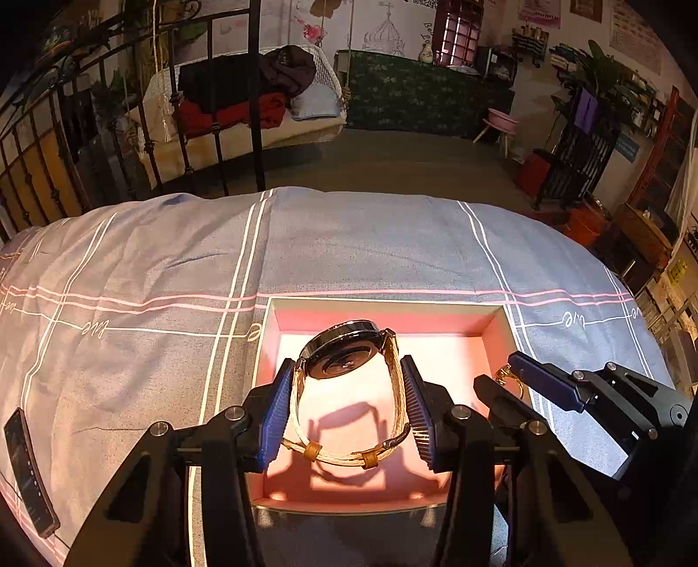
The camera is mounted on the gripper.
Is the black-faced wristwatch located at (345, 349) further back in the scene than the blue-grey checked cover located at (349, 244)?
no
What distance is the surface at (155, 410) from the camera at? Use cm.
~17.6 centimetres
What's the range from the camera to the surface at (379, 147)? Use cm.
~180.6 centimetres
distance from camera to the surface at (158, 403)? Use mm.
~182 millimetres
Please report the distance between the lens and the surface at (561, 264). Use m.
~0.328 metres
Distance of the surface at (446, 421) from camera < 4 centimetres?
no
